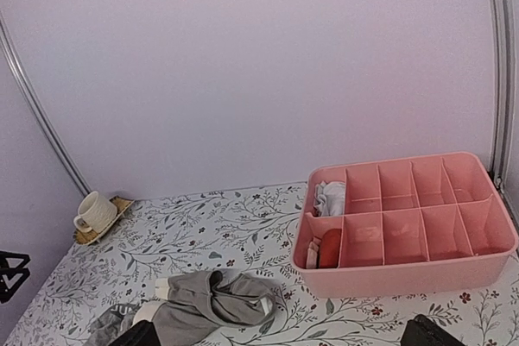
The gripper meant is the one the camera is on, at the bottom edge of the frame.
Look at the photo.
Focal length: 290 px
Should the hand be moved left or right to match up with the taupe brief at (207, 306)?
left
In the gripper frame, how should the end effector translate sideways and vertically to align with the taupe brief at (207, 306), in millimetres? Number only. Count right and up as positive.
-106, -250
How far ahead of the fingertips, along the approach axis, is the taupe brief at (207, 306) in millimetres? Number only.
233
